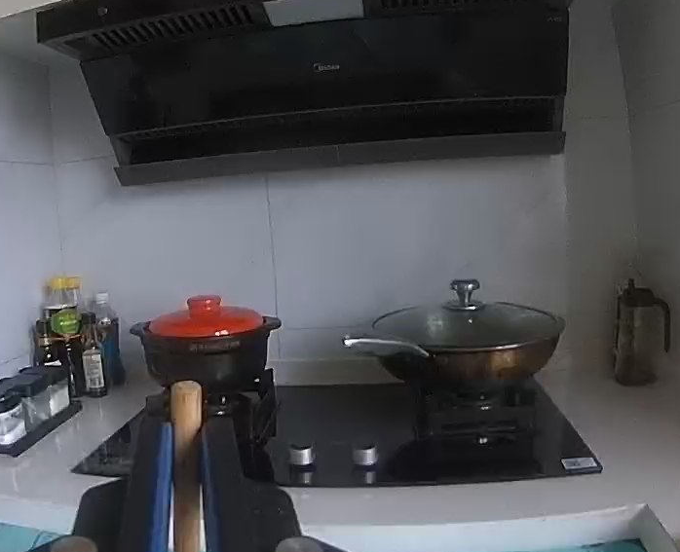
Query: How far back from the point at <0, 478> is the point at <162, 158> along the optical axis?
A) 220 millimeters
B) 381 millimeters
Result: B) 381 millimeters
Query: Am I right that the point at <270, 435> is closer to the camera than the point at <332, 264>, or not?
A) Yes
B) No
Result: A) Yes
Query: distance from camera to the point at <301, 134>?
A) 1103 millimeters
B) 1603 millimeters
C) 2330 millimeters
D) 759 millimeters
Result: A) 1103 millimeters
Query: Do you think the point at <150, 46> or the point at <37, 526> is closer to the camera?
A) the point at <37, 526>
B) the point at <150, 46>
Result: A) the point at <37, 526>
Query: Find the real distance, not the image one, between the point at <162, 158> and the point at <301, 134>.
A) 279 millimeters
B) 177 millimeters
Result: A) 279 millimeters
